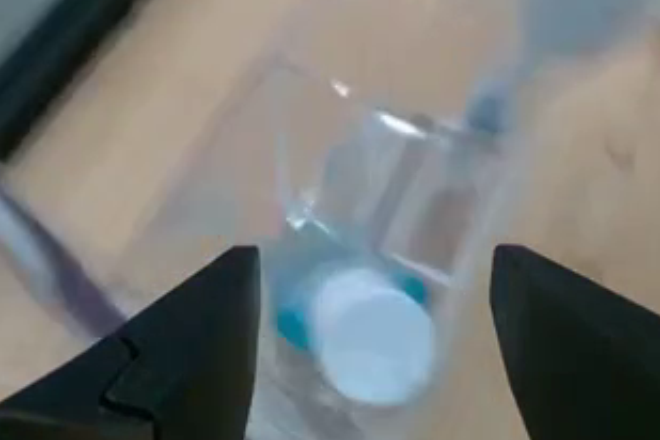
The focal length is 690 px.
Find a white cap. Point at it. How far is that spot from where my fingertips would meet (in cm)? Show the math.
Where the fingertips would meet: pixel (373, 269), depth ≈ 11.0 cm
White cap: pixel (372, 330), depth ≈ 12.5 cm
Forward = object depth - fingertip depth = 12.5 - 11.0 = 1.5 cm
Right of the fingertips ≈ 0.1 cm
Down from the fingertips ≈ 1.4 cm
Straight-line distance = √(forward² + right² + down²) = √(1.5² + 0.1² + 1.4²) = 2.1 cm
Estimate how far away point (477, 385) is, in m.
0.201
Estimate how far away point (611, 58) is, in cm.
26.7
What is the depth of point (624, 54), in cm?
26.8
